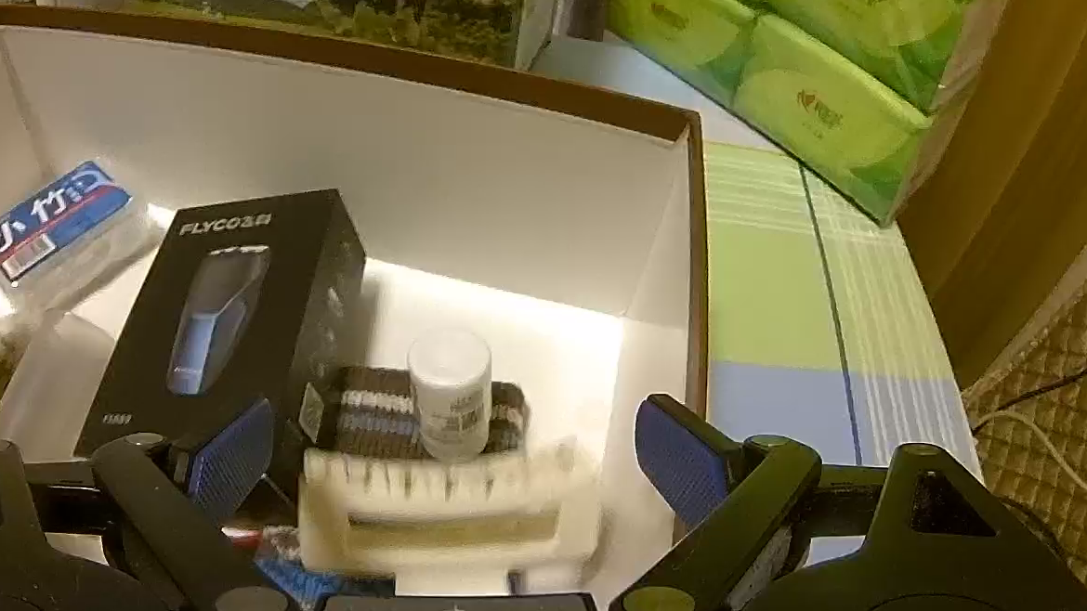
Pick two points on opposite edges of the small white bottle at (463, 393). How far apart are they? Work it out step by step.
Physical size ≈ 2.5 cm
Opposite edges: (412, 395), (492, 393)
Apparent size = sqrt((492 - 412)^2 + (395 - 393)^2) = 80 px
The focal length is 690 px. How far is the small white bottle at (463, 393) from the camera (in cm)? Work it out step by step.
Depth = focal length * physical size / apparent size = 690 * 2.5 / 80 = 21.6 cm
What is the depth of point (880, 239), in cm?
34.2
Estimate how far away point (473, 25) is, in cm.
35.1
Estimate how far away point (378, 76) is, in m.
0.25
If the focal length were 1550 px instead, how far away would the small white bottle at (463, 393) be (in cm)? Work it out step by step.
Depth = focal length * physical size / apparent size = 1550 * 2.5 / 80 = 48.4 cm
